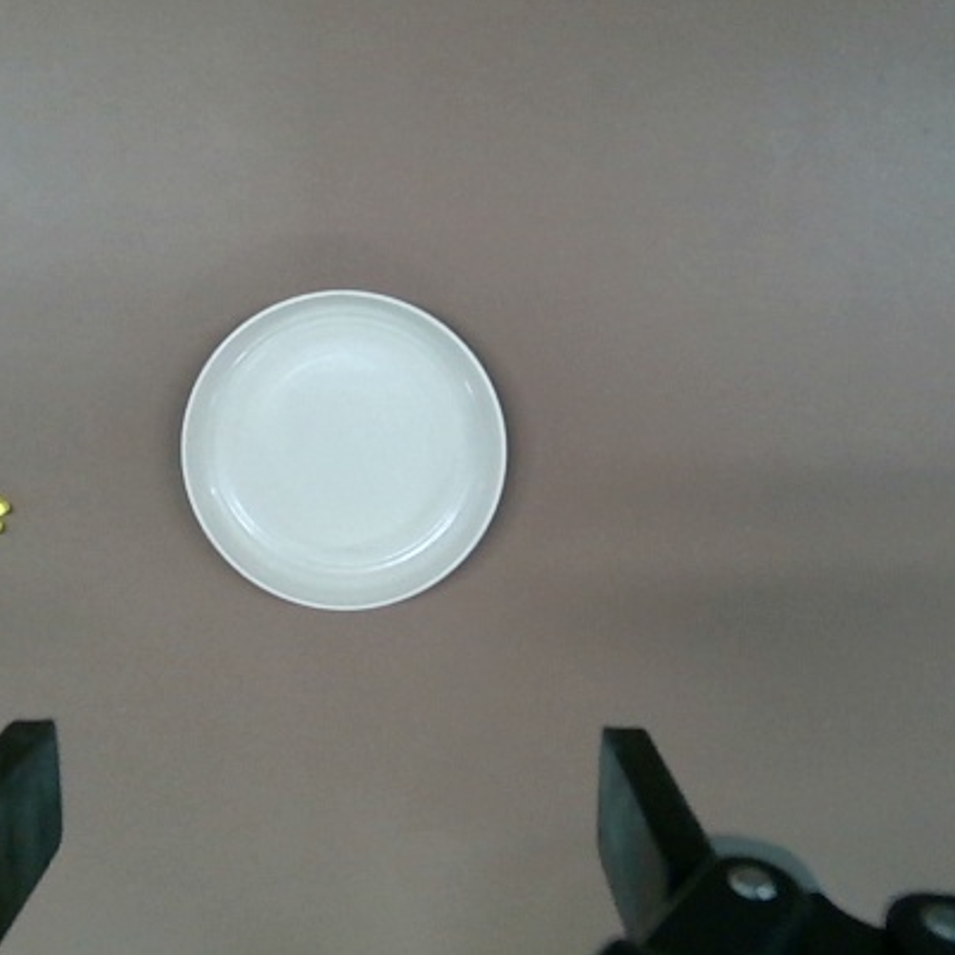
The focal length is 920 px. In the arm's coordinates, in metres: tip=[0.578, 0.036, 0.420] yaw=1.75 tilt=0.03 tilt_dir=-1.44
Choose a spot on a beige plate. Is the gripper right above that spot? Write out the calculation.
Beige plate: pixel (343, 452)
Where the gripper would land: (394, 431)
Gap right in the image ≈ -0.033 m
Gap up in the image ≈ -0.013 m
Image right, in the arm's axes = (cos(yaw), sin(yaw)) = (cos(1.75), sin(1.75)) = (-0.178, 0.984)
Image up, in the arm's axes = (-sin(yaw), cos(yaw)) = (-0.984, -0.178)
Move = gap right * image right + gap up * image up = -0.033 * (-0.178, 0.984) + (-0.013) * (-0.984, -0.178) = (0.019, -0.030) m
Goal = tip + move = (0.578, 0.036) + (0.019, -0.030) = (0.597, 0.006) m
Distance to move = sqrt(0.019^2 + (-0.030)^2) = 0.036 m
Lined up (within 0.02 m)? 0.036 >= 0.02, so no
